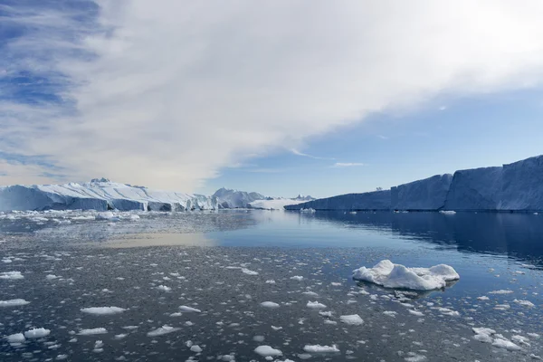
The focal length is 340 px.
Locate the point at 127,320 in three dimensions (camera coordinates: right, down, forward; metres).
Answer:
(-2.70, 2.62, 6.40)

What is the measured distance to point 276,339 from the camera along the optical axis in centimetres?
566

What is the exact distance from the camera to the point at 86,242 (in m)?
18.2

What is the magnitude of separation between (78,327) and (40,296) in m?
2.66

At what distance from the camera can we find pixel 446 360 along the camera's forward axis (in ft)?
16.2

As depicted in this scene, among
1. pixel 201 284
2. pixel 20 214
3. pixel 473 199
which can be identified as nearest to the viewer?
pixel 201 284

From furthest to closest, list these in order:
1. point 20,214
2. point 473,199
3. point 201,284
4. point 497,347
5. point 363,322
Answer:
point 473,199 → point 20,214 → point 201,284 → point 363,322 → point 497,347

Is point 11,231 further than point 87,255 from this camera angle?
Yes

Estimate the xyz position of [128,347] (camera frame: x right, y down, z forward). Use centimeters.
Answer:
(-220, 257, 528)

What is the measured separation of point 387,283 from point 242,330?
494cm

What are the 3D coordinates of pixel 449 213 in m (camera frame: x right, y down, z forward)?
(32.22, 5.82, 61.88)

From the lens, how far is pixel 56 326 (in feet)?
20.0

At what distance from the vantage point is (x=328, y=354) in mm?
5145

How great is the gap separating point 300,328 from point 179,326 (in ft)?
7.16

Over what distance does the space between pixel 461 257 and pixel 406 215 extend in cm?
4263

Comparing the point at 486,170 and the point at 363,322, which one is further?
the point at 486,170

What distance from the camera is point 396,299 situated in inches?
317

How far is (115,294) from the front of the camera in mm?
8094

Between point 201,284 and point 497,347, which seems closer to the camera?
point 497,347

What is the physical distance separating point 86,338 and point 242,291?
3672 millimetres

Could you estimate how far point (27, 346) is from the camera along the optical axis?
5.29 metres

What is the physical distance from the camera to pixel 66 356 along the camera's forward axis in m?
4.96

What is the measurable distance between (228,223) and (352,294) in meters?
28.4
